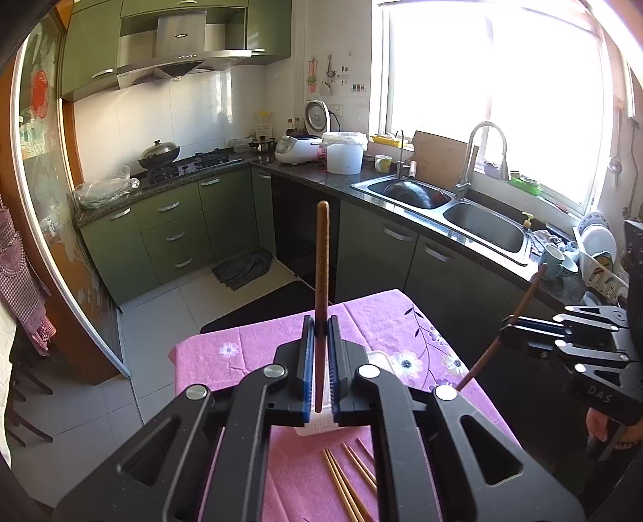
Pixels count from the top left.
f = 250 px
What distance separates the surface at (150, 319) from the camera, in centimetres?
139.7 centimetres.
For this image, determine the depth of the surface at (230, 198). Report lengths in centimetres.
163.3 centimetres.
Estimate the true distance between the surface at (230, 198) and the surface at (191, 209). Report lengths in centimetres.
28.9 centimetres.
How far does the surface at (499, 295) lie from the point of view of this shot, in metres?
0.640 metres.
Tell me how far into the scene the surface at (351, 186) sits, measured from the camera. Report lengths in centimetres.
108.1 centimetres.
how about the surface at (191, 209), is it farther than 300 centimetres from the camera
Nope.
